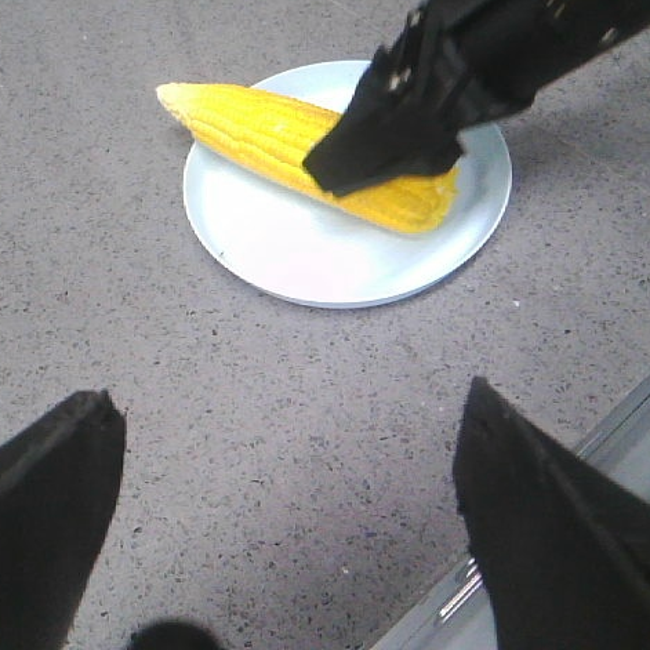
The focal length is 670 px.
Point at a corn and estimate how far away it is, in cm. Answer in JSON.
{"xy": [262, 129], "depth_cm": 36.1}
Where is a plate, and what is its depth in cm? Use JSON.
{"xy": [290, 243], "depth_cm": 37.5}
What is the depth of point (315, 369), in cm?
33.5
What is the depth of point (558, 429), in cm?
30.7
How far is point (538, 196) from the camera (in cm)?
38.3
